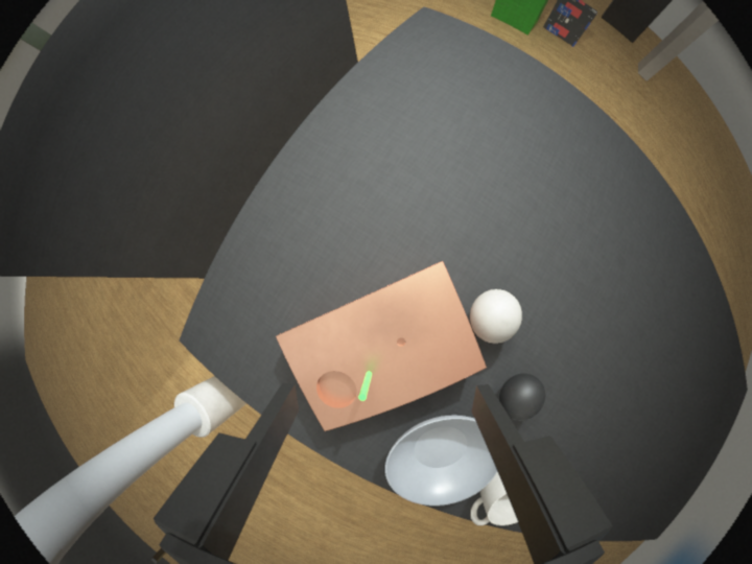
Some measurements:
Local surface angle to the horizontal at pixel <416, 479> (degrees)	43 degrees
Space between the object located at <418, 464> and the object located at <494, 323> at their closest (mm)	100 millimeters
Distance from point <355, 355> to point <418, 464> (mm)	219 millimeters
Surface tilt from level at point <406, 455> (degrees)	38 degrees
